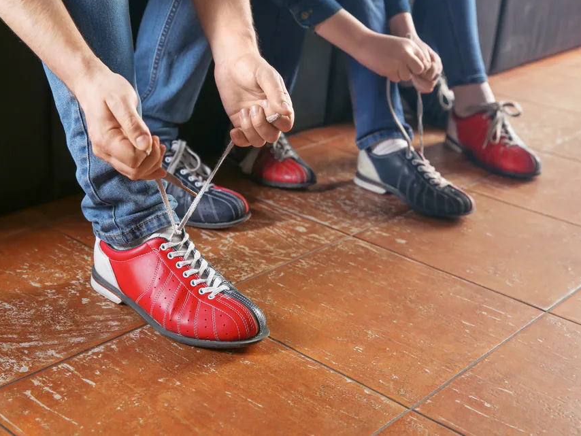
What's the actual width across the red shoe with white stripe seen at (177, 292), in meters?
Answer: Somewhere near 0.12 meters.
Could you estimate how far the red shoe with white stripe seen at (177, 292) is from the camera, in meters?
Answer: 1.54 meters or so.
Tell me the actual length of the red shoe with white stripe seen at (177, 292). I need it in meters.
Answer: About 0.27 meters, I think.
